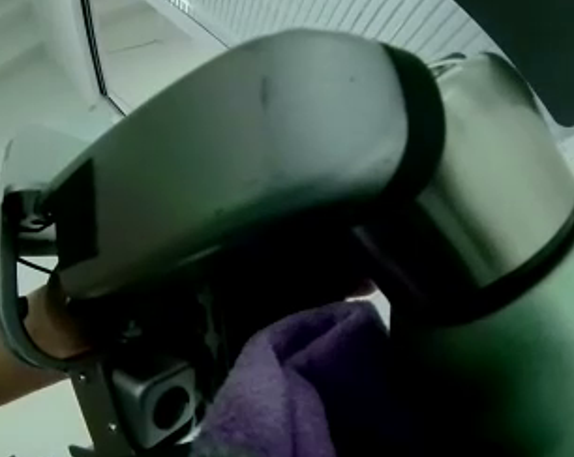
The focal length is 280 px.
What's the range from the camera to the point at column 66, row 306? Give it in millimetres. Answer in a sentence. Looking through the camera, the point at column 66, row 306 is about 93 millimetres away.
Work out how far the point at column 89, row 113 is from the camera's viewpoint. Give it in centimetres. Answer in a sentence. Measured from the camera, the point at column 89, row 113 is 154.9 centimetres away.
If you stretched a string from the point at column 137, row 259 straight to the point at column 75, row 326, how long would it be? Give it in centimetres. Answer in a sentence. As the crow flies, the point at column 137, row 259 to the point at column 75, row 326 is 7.5 centimetres.
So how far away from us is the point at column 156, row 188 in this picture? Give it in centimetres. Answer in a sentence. The camera is separated from the point at column 156, row 188 by 4.8 centimetres.
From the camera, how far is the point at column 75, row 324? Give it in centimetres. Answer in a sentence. The camera is separated from the point at column 75, row 324 by 9.3 centimetres.
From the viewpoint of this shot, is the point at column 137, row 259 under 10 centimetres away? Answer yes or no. yes
